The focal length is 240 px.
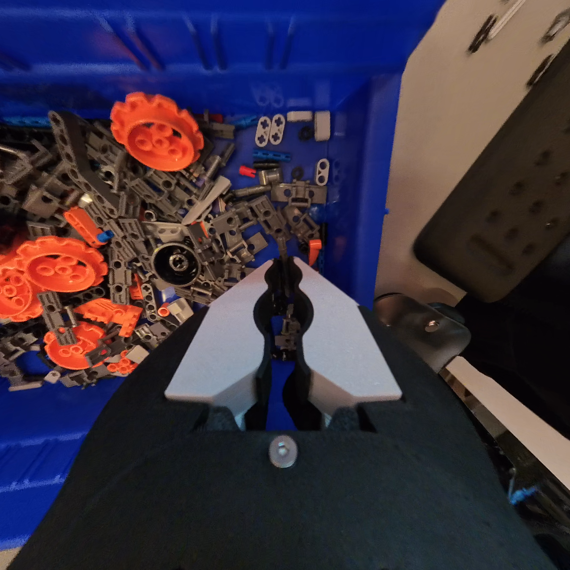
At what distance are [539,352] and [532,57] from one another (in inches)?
8.31

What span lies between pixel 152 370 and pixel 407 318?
0.626 feet

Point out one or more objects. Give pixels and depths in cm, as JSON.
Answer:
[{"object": "orange wheels", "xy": [157, 132], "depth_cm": 11.5}]

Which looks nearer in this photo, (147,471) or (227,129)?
(147,471)

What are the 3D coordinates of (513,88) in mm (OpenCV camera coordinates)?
(150, -129, 157)

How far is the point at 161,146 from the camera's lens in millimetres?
122

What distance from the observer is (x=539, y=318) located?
196mm

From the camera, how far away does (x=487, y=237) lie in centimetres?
17.9

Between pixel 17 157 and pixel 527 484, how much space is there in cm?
266.5

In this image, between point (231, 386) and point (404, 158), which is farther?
point (404, 158)

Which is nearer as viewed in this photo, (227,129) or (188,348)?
(188,348)

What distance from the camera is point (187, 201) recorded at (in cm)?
15.1

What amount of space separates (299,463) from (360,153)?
12.8cm

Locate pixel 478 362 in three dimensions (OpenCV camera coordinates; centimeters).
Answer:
(20.1, 8.0, 24.9)

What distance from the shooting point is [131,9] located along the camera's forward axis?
2.56 inches

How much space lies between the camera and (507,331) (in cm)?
21.6

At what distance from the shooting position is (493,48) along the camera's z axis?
147mm

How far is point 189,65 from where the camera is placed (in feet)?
0.296
